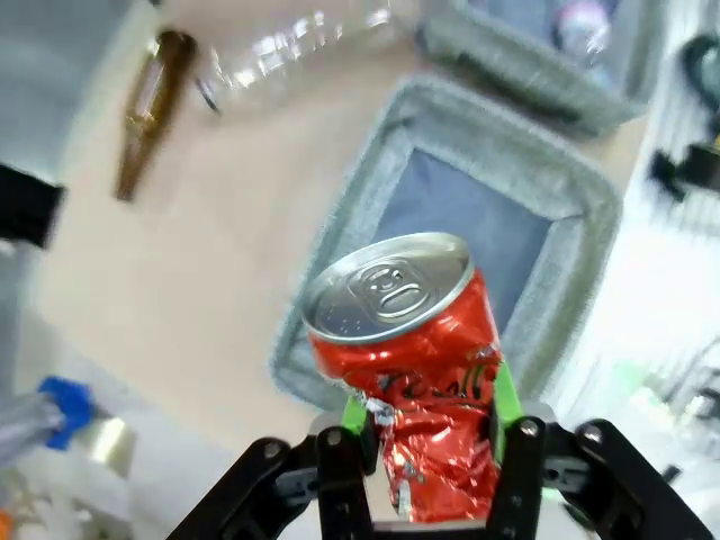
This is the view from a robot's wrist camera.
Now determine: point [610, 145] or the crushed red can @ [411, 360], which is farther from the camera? Point [610, 145].
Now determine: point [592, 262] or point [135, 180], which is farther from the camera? Point [135, 180].
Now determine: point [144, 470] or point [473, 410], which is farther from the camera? Point [144, 470].
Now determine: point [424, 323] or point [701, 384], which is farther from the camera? Point [701, 384].
